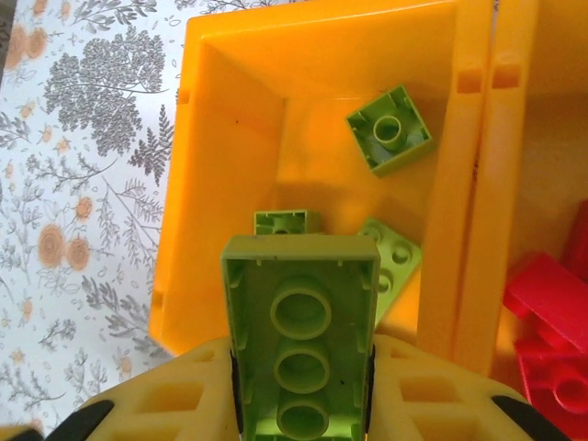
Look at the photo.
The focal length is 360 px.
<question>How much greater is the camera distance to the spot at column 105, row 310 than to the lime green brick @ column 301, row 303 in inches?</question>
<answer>8.1 inches</answer>
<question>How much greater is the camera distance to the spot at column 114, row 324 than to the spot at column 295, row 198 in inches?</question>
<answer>2.6 inches</answer>
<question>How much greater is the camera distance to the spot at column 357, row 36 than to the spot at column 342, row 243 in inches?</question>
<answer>2.3 inches</answer>
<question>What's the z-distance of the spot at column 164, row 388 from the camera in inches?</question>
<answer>2.7 inches</answer>
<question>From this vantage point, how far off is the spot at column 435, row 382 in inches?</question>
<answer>2.7 inches</answer>
